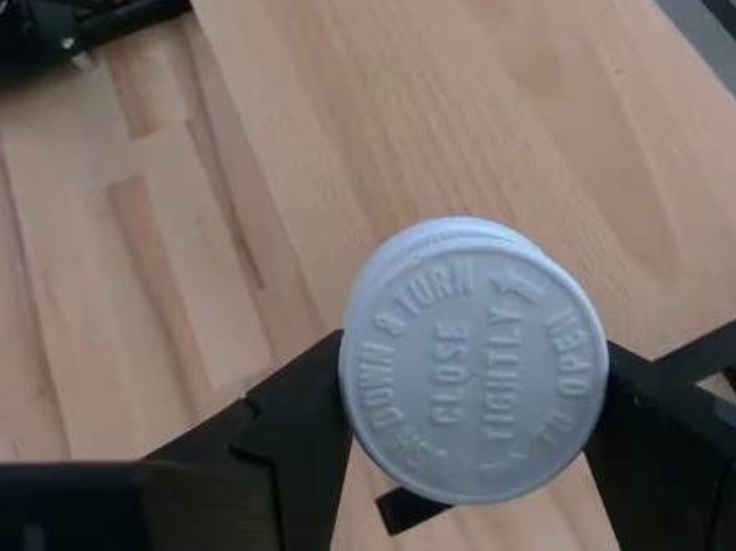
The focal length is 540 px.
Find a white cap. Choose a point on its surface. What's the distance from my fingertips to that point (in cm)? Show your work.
Where the fingertips would meet: pixel (469, 349), depth ≈ 10.9 cm
White cap: pixel (475, 361), depth ≈ 8.4 cm
Forward = object depth - fingertip depth = 8.4 - 10.9 = -2.5 cm
Right of the fingertips ≈ -0.2 cm
Down from the fingertips ≈ -0.2 cm
Straight-line distance = √(forward² + right² + down²) = √((-2.5)² + (-0.2)² + (-0.2)²) = 2.5 cm
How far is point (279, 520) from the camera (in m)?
0.061
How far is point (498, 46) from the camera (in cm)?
24.1
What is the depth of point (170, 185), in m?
0.390
